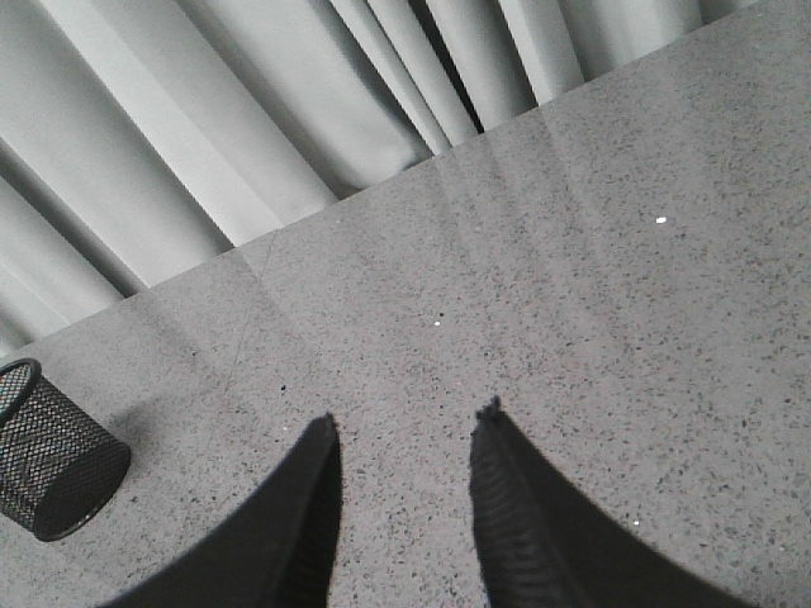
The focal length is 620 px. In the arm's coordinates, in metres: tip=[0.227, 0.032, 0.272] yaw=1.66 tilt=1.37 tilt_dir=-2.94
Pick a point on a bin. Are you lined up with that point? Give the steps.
Bin: at (44, 443)
Going straight down, the gripper lands: below the picture
Error right in the picture ≈ -0.326 m
Error up in the picture ≈ 0.220 m
Picture right, in the arm's axes = (cos(yaw), sin(yaw)) = (cos(1.66), sin(1.66)) = (-0.089, 0.996)
Picture up, in the arm's axes = (-sin(yaw), cos(yaw)) = (-0.996, -0.089)
Move = error right × picture right + error up × picture up = -0.326 × (-0.089, 0.996) + 0.220 × (-0.996, -0.089) = (-0.190, -0.344) m
Goal = tip + move = (0.227, 0.032) + (-0.190, -0.344) = (0.037, -0.312) m
Length of the move = √((-0.190)² + (-0.344)²) = 0.393 m
Lined up (within 0.02 m)? 0.393 ≥ 0.02, so no
